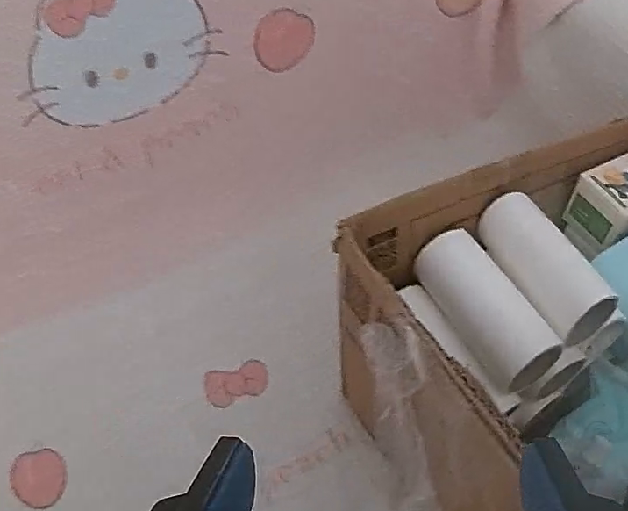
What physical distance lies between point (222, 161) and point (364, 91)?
17.7 cm

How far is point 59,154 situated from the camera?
18.92 inches

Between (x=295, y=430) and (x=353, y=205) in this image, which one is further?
(x=353, y=205)

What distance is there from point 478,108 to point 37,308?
0.557 meters

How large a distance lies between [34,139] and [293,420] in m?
0.354

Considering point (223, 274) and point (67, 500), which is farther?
point (223, 274)

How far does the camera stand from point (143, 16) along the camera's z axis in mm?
458

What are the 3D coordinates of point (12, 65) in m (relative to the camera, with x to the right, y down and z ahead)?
(-0.277, -0.176, 0.415)

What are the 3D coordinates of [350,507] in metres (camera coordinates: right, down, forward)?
(0.023, 0.188, 0.373)

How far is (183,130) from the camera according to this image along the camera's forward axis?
1.749ft

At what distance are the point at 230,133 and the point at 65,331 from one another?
25.9 centimetres

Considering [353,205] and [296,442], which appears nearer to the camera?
[296,442]

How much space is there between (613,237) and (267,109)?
36.8 cm

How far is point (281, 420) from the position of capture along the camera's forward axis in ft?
1.371

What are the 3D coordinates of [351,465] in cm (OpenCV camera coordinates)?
(2.6, 16.1, 39.3)

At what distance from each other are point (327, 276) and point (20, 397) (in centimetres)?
31.6

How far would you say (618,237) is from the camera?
354 millimetres

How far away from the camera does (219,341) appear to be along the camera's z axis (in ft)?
1.534

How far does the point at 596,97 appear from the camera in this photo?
0.459 meters

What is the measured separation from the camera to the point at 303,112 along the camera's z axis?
579mm

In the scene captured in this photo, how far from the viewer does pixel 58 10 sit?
41.0 centimetres
